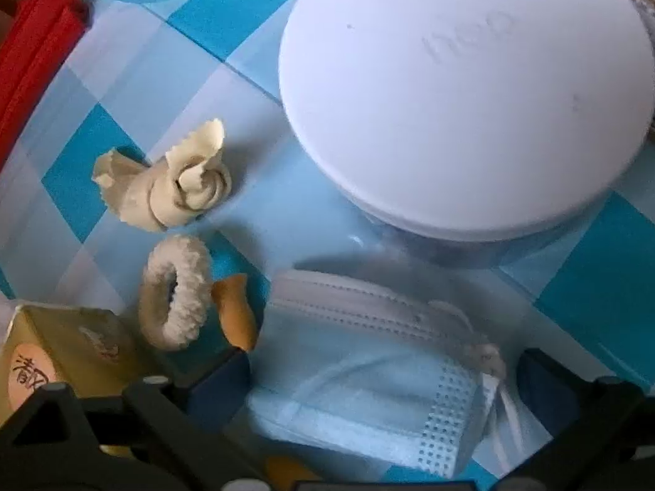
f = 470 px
1. Poking the face mask at [362, 369] so it drifts toward the white-lidded jar at [467, 66]: left or right side, as the camera sees it?
left
2. In this photo, which way should my eyes move to go from the white-lidded jar at [467, 66] to the face mask at [362, 369], left or right?
left
